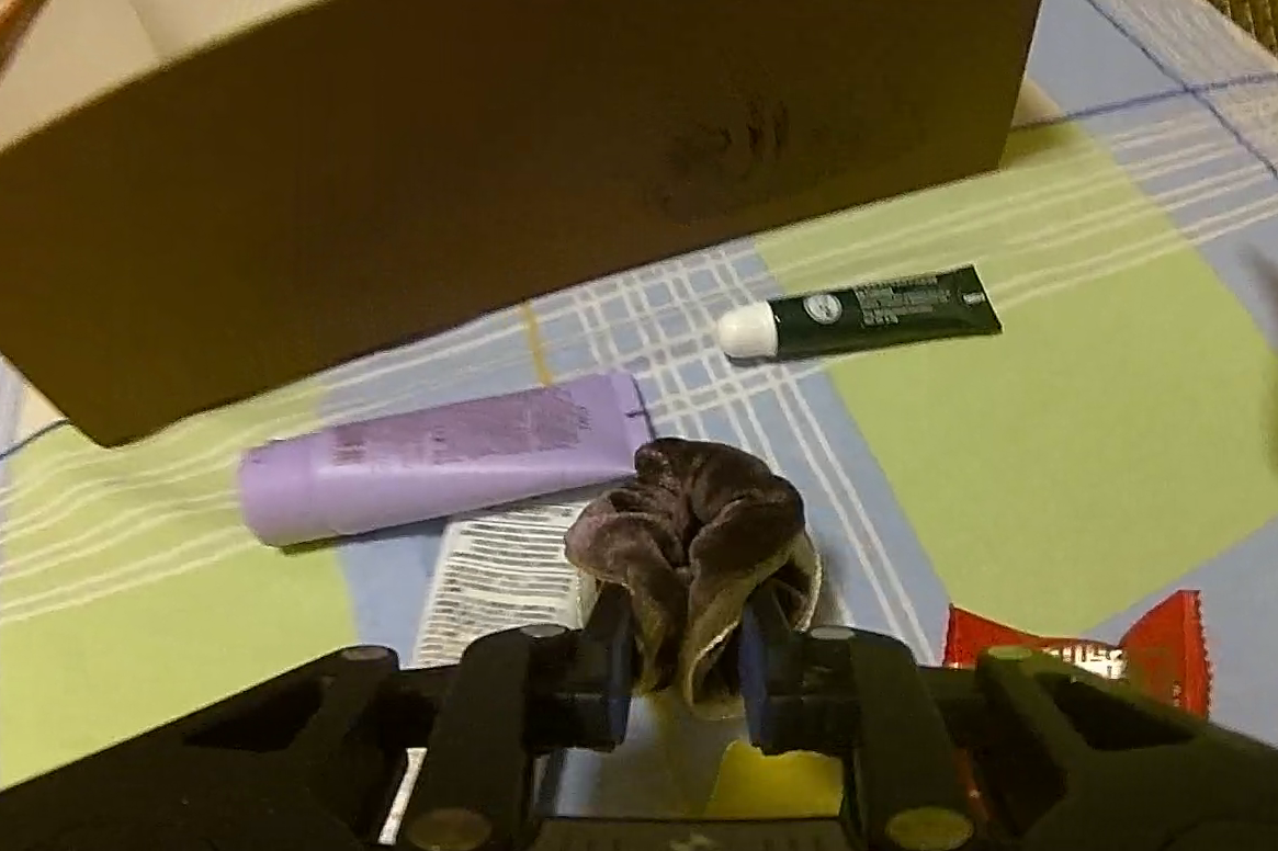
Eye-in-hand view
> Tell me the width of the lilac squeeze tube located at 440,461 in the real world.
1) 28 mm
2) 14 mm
1
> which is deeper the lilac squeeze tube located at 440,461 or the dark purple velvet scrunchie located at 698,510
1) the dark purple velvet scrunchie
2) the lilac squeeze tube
2
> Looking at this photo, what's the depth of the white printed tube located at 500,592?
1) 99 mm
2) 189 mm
2
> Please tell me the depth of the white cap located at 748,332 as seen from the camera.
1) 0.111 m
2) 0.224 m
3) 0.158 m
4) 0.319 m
2
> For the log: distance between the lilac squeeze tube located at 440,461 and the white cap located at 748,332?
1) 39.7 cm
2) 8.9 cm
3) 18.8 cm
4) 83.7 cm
2
